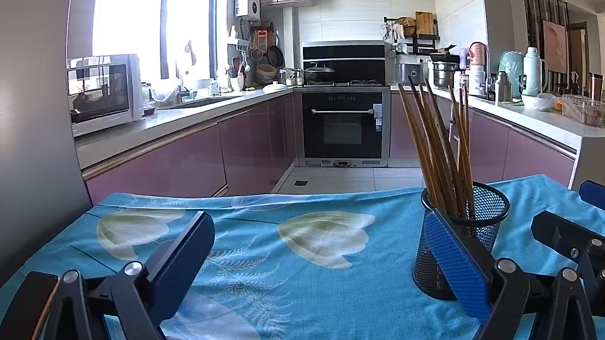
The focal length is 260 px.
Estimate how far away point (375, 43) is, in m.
2.68
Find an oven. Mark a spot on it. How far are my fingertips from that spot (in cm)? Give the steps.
Where the fingertips would meet: at (318, 206), depth ≈ 13.1 cm
Oven: at (344, 128), depth ≈ 250.6 cm
Forward = object depth - fingertip depth = 250.6 - 13.1 = 237.5 cm
Right of the fingertips ≈ 24.4 cm
Down from the fingertips ≈ -13.3 cm
Straight-line distance = √(forward² + right² + down²) = √(237.5² + 24.4² + (-13.3)²) = 239.1 cm
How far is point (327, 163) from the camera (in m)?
2.63
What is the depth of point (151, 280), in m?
0.06
